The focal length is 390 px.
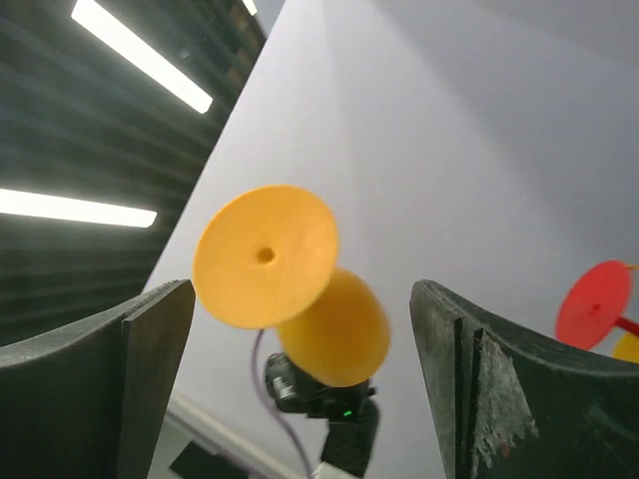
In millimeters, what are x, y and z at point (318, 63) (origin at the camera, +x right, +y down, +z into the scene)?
(-5, -375, 815)

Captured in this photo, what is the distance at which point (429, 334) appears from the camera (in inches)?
4.96

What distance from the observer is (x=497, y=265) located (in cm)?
75.0

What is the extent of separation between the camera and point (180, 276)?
0.90 meters

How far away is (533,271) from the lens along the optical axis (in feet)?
2.42

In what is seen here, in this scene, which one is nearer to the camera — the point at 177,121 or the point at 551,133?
the point at 551,133

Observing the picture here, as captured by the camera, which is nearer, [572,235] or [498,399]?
[498,399]

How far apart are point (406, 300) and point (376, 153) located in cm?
30.3

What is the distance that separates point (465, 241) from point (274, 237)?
0.64 meters

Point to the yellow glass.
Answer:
[265, 254]

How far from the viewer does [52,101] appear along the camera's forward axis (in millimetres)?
1690

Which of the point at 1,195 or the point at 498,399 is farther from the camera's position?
the point at 1,195

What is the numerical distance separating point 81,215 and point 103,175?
0.25 meters

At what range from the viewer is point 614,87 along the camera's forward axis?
0.70 metres

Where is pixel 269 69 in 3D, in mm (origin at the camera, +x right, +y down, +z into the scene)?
(-110, -373, 840)

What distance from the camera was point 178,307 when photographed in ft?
0.44

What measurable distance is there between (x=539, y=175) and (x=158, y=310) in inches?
30.82

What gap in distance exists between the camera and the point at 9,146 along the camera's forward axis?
1619 millimetres
